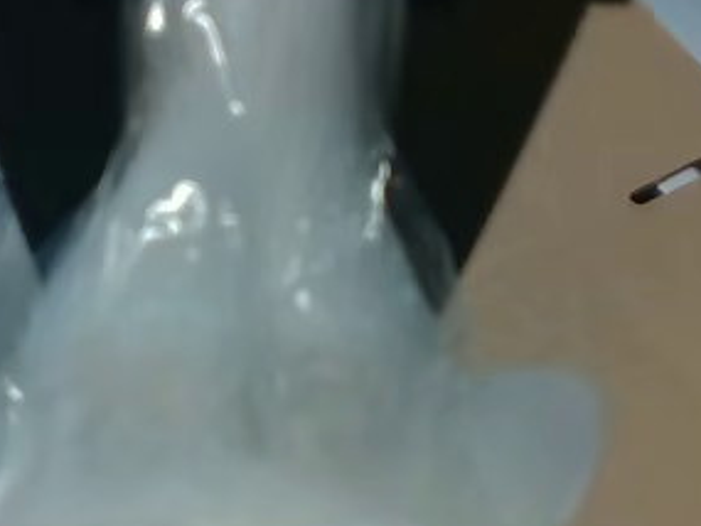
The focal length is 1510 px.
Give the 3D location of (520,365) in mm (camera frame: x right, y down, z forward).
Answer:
(45, 27, 408)

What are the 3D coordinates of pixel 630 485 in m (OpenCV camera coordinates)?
(0.069, 0.056, 0.386)

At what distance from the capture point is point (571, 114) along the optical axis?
46.3 cm

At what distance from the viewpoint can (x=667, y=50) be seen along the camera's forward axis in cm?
48.0

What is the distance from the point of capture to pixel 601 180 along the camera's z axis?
0.448 m

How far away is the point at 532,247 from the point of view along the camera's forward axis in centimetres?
43.3

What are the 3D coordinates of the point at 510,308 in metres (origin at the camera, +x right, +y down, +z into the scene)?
(0.043, 0.013, 0.419)

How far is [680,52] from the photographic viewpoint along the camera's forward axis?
479 millimetres

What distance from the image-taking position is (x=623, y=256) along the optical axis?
431 mm

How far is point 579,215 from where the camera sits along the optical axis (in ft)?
1.442

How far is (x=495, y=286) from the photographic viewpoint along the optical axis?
1.391 ft

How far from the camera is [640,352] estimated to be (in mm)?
411
